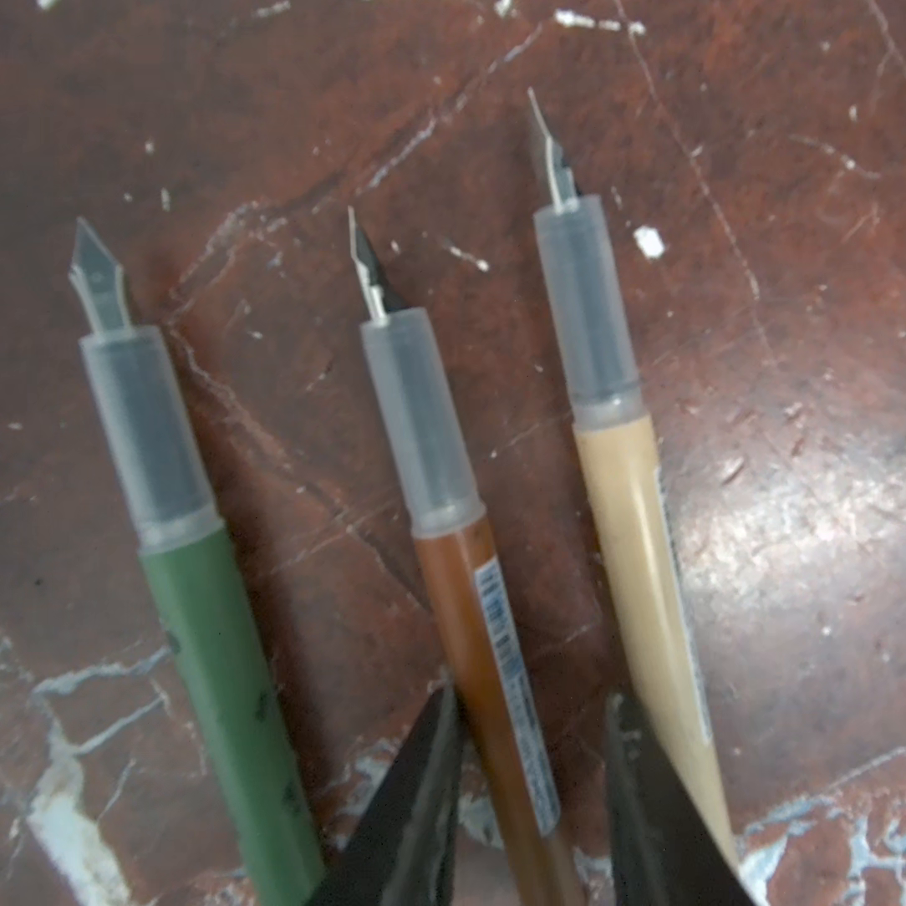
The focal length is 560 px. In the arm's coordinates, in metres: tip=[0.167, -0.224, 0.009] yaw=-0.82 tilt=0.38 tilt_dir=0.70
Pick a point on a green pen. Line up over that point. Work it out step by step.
Green pen: at (186, 552)
Where the gripper would land: (527, 727)
Offset right in the picture ~ -0.051 m
Offset up in the picture ~ 0.031 m
Picture right, in the arm's axes = (cos(yaw), sin(yaw)) = (cos(-0.82), sin(-0.82)) = (0.682, -0.731)
Picture up, in the arm's axes = (-sin(yaw), cos(yaw)) = (0.731, 0.682)
Move = offset right * picture right + offset up * picture up = -0.051 * (0.682, -0.731) + 0.031 * (0.731, 0.682) = (-0.012, 0.058) m
Target = tip + move = (0.167, -0.224) + (-0.012, 0.058) = (0.155, -0.166) m
Length of the move = sqrt((-0.012)**2 + 0.058**2) = 0.059 m
Lined up before moving (within 0.02 m)? 0.059 >= 0.02, so no
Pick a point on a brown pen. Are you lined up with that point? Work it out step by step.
Brown pen: at (454, 542)
Where the gripper would land: (527, 727)
Offset right in the picture ~ -0.011 m
Offset up in the picture ~ 0.031 m
Picture right, in the arm's axes = (cos(yaw), sin(yaw)) = (cos(-0.82), sin(-0.82)) = (0.682, -0.731)
Picture up, in the arm's axes = (-sin(yaw), cos(yaw)) = (0.731, 0.682)
Move = offset right * picture right + offset up * picture up = -0.011 * (0.682, -0.731) + 0.031 * (0.731, 0.682) = (0.015, 0.029) m
Target = tip + move = (0.167, -0.224) + (0.015, 0.029) = (0.182, -0.195) m
Length of the move = sqrt(0.015**2 + 0.029**2) = 0.033 m
Lined up (within 0.02 m)? 0.033 >= 0.02, so no
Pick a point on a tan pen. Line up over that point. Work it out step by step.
Tan pen: at (615, 437)
Where the gripper would land: (527, 727)
Offset right in the picture ~ 0.013 m
Offset up in the picture ~ 0.046 m
Picture right, in the arm's axes = (cos(yaw), sin(yaw)) = (cos(-0.82), sin(-0.82)) = (0.682, -0.731)
Picture up, in the arm's axes = (-sin(yaw), cos(yaw)) = (0.731, 0.682)
Move = offset right * picture right + offset up * picture up = 0.013 * (0.682, -0.731) + 0.046 * (0.731, 0.682) = (0.042, 0.022) m
Target = tip + move = (0.167, -0.224) + (0.042, 0.022) = (0.209, -0.202) m
Length of the move = sqrt(0.042**2 + 0.022**2) = 0.047 m
Lined up before moving (within 0.02 m)? 0.047 >= 0.02, so no
